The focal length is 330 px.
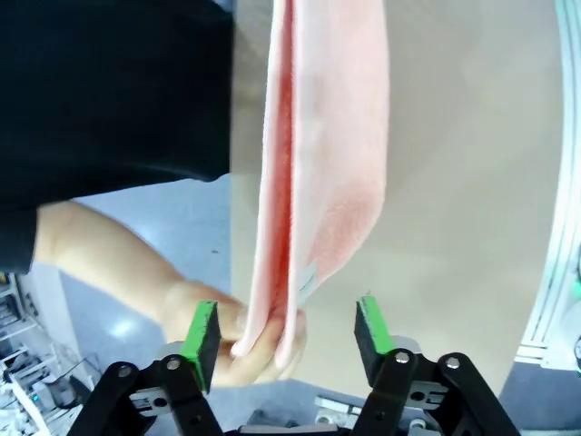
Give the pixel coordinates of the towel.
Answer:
[318, 136]

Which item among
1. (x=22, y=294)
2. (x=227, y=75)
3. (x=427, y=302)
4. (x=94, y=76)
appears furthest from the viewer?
(x=22, y=294)

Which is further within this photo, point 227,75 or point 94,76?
point 227,75

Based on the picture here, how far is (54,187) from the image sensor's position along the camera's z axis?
36.1 cm

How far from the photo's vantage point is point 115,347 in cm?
248.3

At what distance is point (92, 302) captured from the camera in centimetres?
249.4

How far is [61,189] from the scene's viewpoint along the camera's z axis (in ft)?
1.23

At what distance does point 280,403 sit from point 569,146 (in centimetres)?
200.6

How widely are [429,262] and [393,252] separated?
6.5 cm

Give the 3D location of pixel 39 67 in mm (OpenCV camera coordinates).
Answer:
(-292, -183, 273)

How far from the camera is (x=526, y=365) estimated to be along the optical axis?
1243mm

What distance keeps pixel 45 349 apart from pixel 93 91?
15.533 ft

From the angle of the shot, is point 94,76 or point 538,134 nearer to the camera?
point 94,76

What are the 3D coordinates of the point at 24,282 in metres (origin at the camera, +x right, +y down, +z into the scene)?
(-3.405, 0.760, 3.216)

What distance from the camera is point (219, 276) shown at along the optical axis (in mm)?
1859

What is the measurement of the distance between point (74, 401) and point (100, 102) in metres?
3.04

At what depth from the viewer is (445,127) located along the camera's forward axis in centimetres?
46.6

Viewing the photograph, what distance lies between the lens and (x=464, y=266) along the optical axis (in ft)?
1.63
